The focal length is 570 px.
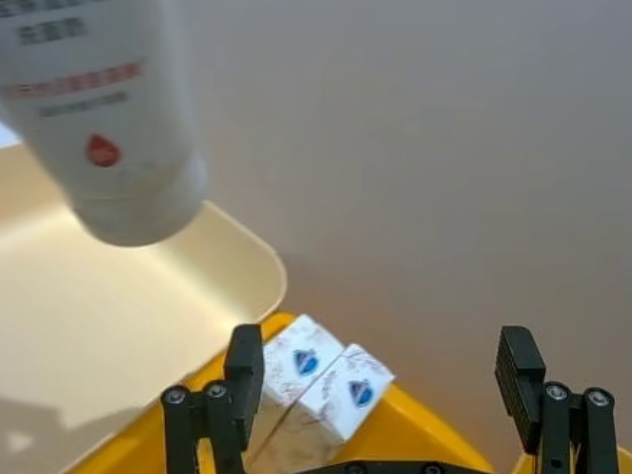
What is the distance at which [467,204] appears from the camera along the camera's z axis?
33.2cm

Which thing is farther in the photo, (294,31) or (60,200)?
(60,200)

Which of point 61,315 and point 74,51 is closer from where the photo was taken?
point 74,51

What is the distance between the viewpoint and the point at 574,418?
141mm

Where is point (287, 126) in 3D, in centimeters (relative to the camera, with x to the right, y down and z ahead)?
(-1.9, -7.6, 39.0)

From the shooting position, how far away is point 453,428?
40.5 cm

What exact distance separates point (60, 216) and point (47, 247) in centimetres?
3.7

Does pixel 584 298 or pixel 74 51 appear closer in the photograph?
pixel 74 51

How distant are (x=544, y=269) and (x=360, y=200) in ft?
0.41

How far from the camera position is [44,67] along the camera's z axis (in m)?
0.14

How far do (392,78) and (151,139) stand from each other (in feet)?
0.64

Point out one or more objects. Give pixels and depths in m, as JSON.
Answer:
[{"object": "tube", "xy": [86, 72], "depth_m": 0.149}]

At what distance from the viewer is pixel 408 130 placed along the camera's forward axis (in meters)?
0.34

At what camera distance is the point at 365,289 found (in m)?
0.41

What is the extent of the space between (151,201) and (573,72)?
209 mm

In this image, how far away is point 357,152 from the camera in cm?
36.3

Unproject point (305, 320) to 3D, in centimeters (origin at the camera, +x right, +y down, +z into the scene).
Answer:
(-0.6, 5.2, 36.0)

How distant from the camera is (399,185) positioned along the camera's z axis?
0.35 meters
